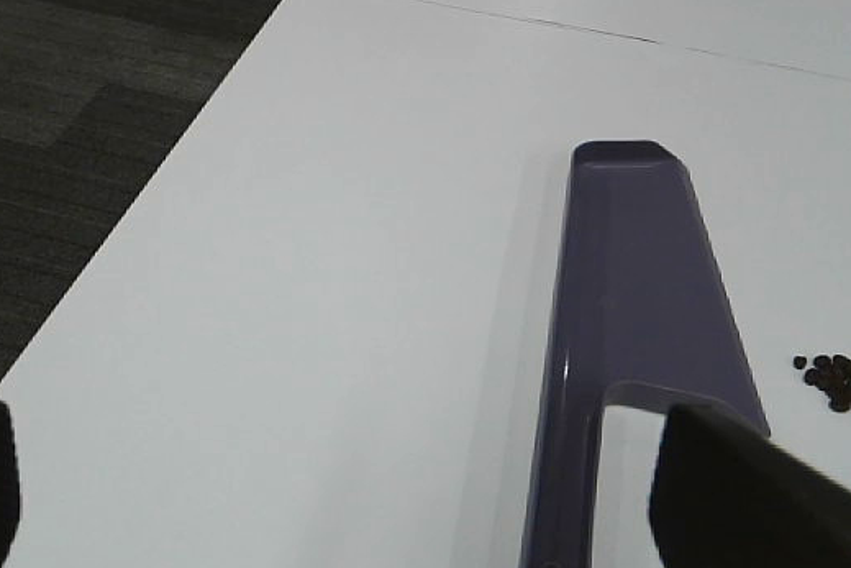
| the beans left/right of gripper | right |
